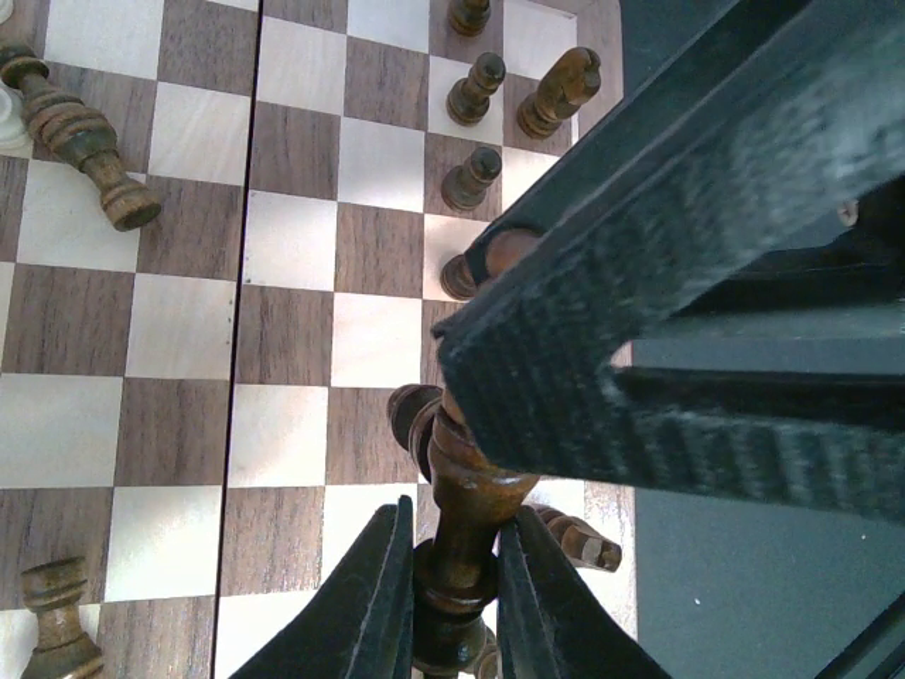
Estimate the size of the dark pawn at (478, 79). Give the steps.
Physical size ≈ 2.7 cm
Edges: (457, 122), (492, 54)
Apparent size = √((492 − 457)² + (122 − 54)²) = 76 px
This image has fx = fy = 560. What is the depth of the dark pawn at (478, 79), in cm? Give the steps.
Depth = focal length × physical size / apparent size = 560 × 2.7 / 76 = 19.9 cm
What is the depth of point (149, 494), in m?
0.15
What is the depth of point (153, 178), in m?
0.17
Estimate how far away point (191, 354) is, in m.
0.16
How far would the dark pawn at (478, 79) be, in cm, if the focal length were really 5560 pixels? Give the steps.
Depth = focal length × physical size / apparent size = 5560 × 2.7 / 76 = 197.5 cm
